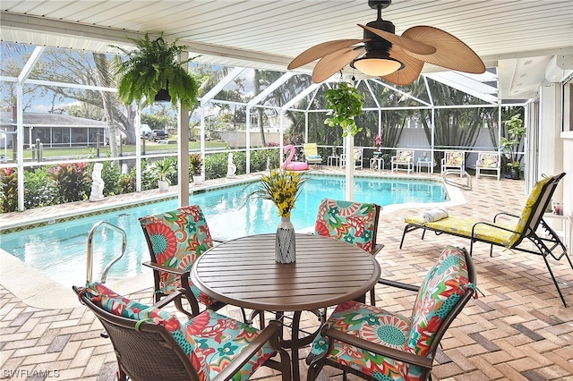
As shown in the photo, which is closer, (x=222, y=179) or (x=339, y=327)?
(x=339, y=327)

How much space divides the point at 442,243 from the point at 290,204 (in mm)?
3573

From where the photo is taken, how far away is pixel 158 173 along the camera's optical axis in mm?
10242

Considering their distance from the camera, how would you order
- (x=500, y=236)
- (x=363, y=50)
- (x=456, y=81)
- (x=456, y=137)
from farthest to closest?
(x=456, y=137) → (x=456, y=81) → (x=500, y=236) → (x=363, y=50)

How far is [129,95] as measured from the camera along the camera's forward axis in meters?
3.76

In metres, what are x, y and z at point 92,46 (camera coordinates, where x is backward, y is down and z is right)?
(-4.49, -1.51, -2.04)

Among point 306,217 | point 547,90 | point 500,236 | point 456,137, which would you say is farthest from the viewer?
point 456,137

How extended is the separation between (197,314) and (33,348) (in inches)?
45.3

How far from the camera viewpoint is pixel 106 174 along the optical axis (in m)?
9.57

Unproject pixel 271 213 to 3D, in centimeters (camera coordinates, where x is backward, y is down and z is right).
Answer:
(-859, 46, -30)

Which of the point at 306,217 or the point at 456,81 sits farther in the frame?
the point at 456,81

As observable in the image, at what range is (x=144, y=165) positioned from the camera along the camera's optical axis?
10.5 m

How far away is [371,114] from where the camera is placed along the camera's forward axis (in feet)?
50.5

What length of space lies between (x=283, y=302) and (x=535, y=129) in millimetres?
8231

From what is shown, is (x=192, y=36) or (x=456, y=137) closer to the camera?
(x=192, y=36)

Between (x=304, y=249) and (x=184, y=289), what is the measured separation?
2.66 ft

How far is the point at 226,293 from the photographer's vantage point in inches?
81.7

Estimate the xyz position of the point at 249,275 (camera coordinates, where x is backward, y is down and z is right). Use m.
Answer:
(-2.33, 0.46, -0.20)

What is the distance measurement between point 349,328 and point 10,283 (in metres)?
3.31

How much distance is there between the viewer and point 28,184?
26.8 feet

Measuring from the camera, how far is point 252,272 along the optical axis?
237 cm

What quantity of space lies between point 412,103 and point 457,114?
1.52 meters

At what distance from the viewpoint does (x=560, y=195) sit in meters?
6.20
